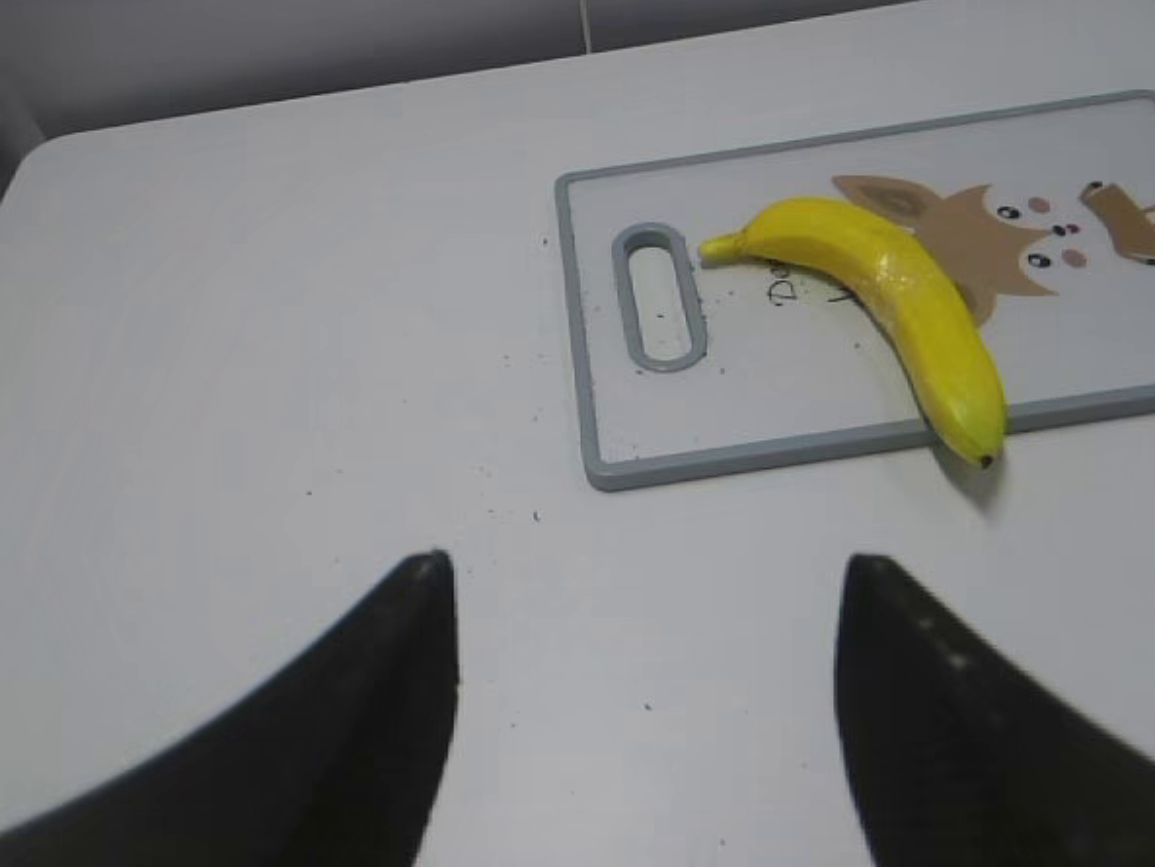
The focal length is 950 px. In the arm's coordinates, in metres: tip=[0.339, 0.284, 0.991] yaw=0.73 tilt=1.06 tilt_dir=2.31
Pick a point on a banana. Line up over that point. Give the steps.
Banana: at (824, 234)
Where the gripper would land: below the image
Gap right in the image ≈ 0.090 m
Gap up in the image ≈ 0.310 m
Image right, in the arm's axes = (cos(yaw), sin(yaw)) = (cos(0.73), sin(0.73)) = (0.745, 0.667)
Image up, in the arm's axes = (-sin(yaw), cos(yaw)) = (-0.667, 0.745)
Move = gap right × image right + gap up × image up = 0.090 × (0.745, 0.667) + 0.310 × (-0.667, 0.745) = (-0.140, 0.291) m
Goal = tip + move = (0.339, 0.284) + (-0.140, 0.291) = (0.199, 0.575) m
Length of the move = √((-0.140)² + 0.291²) = 0.323 m
Lined up before the move (within 0.02 m)? 0.323 ≥ 0.02, so no
